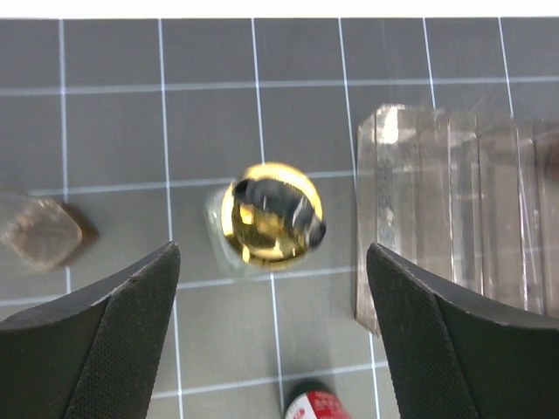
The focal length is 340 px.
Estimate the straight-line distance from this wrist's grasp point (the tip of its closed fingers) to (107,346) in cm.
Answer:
7.7

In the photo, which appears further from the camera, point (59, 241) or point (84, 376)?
point (59, 241)

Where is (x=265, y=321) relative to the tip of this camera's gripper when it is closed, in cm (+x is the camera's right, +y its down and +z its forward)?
(-1.2, 10.0, 21.7)

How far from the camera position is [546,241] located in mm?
416

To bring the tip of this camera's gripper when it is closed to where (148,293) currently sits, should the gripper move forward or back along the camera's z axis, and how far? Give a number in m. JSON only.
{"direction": "back", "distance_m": 0.035}

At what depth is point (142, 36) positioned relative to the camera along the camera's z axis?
0.378 metres

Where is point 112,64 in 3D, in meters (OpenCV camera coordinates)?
(-0.184, -0.161, 0.371)

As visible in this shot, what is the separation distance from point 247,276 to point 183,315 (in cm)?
7.7

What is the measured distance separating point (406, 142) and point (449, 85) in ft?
0.318

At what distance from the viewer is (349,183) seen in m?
0.392

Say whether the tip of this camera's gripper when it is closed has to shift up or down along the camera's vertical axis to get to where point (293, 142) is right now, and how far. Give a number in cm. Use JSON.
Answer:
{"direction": "up", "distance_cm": 9.6}

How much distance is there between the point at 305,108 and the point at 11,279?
35.5 centimetres

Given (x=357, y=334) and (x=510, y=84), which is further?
(x=510, y=84)

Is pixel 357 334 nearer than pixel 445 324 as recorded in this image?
No

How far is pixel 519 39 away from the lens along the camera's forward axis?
439mm

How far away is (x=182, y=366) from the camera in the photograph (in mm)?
352

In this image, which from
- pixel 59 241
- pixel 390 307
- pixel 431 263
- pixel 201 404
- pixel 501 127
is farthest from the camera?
pixel 501 127

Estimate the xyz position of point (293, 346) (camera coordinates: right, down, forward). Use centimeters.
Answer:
(1.5, 14.6, 36.8)

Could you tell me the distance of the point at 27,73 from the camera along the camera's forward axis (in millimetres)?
359

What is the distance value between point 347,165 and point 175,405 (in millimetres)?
315

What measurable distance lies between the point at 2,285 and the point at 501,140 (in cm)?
58.1

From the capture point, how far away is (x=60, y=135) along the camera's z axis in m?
0.358

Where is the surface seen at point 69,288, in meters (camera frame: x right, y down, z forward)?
(-0.214, 0.078, 0.345)

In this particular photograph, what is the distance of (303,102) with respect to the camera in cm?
39.4

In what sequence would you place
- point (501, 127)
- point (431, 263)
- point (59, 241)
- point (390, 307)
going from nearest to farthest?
point (390, 307) → point (59, 241) → point (431, 263) → point (501, 127)

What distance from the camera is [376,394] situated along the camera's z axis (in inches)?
14.73

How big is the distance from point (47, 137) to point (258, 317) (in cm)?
29.2
